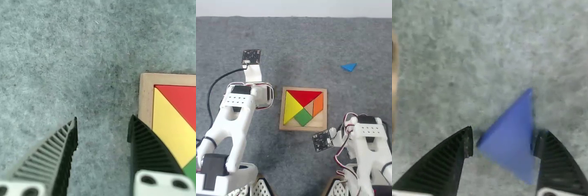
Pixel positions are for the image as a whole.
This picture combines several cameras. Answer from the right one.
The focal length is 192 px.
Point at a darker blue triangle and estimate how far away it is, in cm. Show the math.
Location: (511, 134)
Edges: (481, 135), (534, 136)
Apparent span = √((534 − 481)² + (136 − 135)²) = 53 px
Real span ≈ 3.3 cm
Depth = focal length × real span ÷ apparent span = 192 × 3.3 ÷ 53 = 12.0 cm
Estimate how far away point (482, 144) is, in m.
0.12
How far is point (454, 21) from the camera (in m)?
0.10
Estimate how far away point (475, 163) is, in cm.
13.8
